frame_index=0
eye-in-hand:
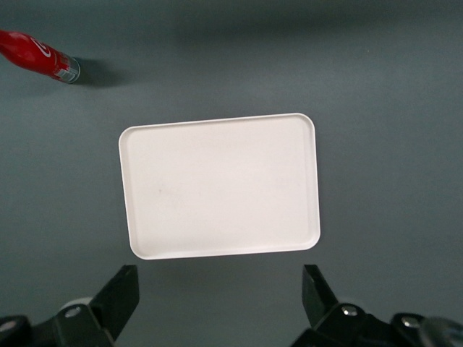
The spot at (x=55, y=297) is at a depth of 23 inches.
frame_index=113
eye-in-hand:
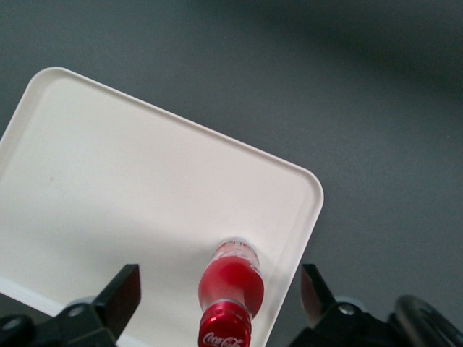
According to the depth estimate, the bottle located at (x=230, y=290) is 7 inches from the camera.
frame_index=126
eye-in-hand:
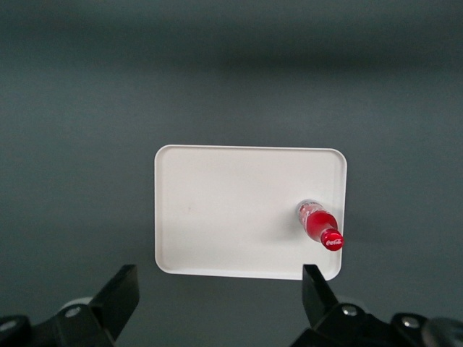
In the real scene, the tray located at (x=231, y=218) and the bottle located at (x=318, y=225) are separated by 8 inches, point to point.
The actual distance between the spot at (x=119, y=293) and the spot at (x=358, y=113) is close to 21 inches.
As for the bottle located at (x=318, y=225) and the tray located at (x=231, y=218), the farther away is the tray.
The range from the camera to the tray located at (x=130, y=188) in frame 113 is 13 inches.
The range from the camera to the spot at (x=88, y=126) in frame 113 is 13 inches.
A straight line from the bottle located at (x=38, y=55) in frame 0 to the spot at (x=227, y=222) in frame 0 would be 17 inches long.
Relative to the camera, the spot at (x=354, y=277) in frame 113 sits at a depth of 12 inches.
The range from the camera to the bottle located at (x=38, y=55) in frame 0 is 17 inches.
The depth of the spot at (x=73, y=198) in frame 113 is 13 inches.
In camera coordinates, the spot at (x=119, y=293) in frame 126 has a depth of 5 inches.
